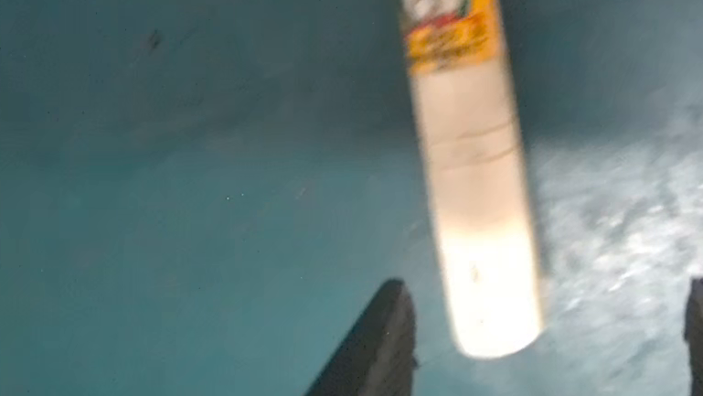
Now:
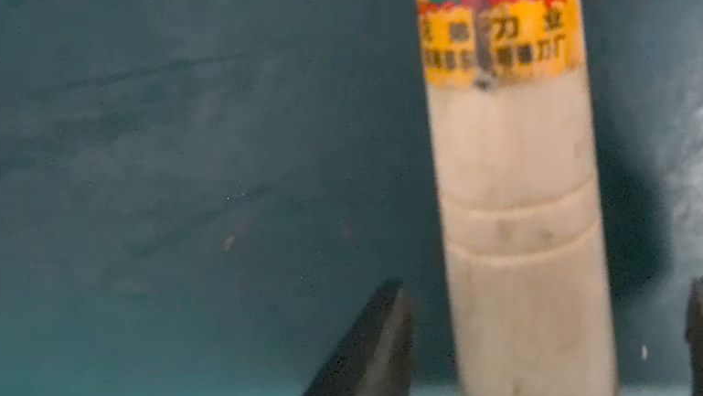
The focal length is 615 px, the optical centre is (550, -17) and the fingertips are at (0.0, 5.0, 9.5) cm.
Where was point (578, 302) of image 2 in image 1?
[505, 193]
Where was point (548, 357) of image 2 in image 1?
[487, 226]
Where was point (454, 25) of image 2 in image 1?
[424, 38]
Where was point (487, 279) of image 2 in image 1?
[449, 182]
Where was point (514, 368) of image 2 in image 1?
[466, 234]
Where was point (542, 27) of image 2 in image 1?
[472, 36]
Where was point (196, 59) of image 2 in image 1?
[278, 77]
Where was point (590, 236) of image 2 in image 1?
[512, 155]
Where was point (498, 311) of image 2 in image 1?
[456, 201]
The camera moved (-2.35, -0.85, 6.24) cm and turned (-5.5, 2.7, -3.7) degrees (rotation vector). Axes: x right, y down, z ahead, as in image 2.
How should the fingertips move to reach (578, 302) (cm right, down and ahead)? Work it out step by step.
Match in image 1: (505, 193)
Lens distortion: small
Without the rotation = (505, 193) rotated by (5.5, -2.7, 3.7) degrees = (466, 126)
Disparity in y = 126 - 302 = -176 px
Pixels from centre = 126 - (-17) = 143 px
Depth = (focal length * move down - pixels from centre * move ahead) / disparity = (615 * (-0.85) - 143 * 6.24) / (-176) = (-522.75 - 892.32) / (-176) = -1415.07 / (-176) = 8.0 cm
Right of the camera ~ 0.4 cm
Down from the camera ~ 3.9 cm
Offset = (right, down, depth) - fingertips = (0.4, 3.9, 8.0) - (0.0, 5.0, 9.5) = (0.4, -1.1, -1.5) cm
Between the fingers? maybe
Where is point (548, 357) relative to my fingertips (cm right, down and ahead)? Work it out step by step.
Match in image 1: (487, 226)
Lens distortion: small
Without the rotation = (487, 226) rotated by (5.5, -2.7, 3.7) degrees = (447, 156)
Disparity in y = 156 - 357 = -201 px
Pixels from centre = 156 - (-17) = 173 px
Depth = (focal length * move down - pixels from centre * move ahead) / disparity = (615 * (-0.85) - 173 * 6.24) / (-201) = (-522.75 - 1079.52) / (-201) = -1602.27 / (-201) = 8.0 cm
Right of the camera ~ 0.0 cm
Down from the camera ~ 4.5 cm
Offset = (right, down, depth) - fingertips = (0.0, 4.5, 8.0) - (0.0, 5.0, 9.5) = (0.0, -0.5, -1.5) cm
Between the fingers? maybe
